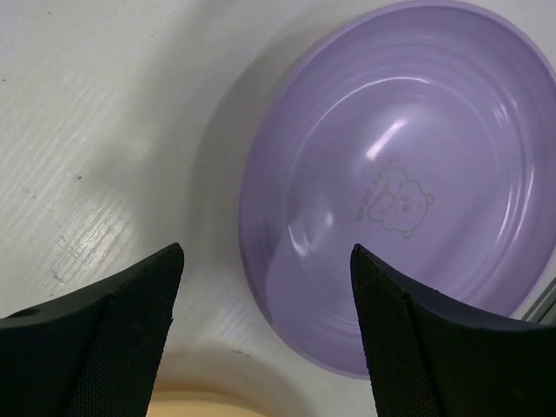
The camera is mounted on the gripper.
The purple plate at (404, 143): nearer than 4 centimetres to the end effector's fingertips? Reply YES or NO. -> NO
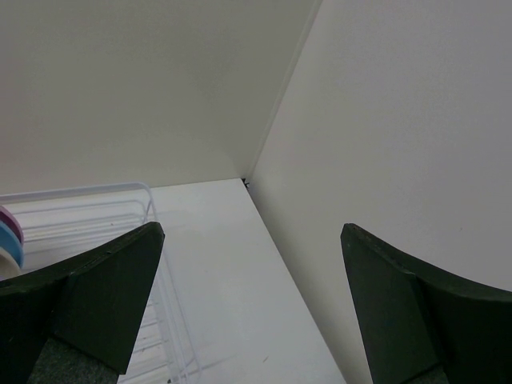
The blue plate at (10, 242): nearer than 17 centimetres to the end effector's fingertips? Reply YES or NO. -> NO
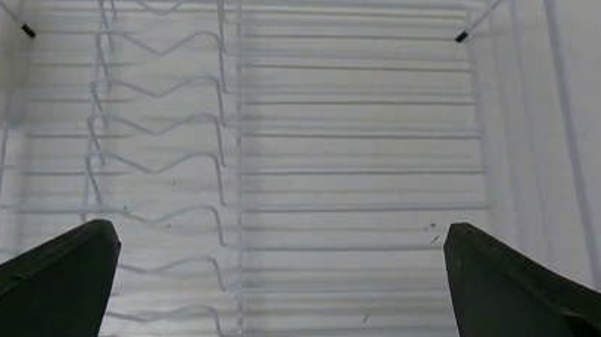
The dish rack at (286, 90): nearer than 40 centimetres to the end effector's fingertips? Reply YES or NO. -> YES
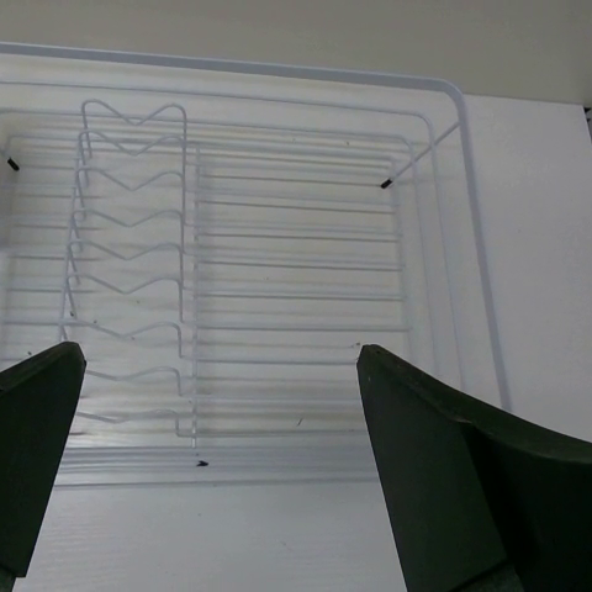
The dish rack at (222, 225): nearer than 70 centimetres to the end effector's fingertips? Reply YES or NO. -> YES
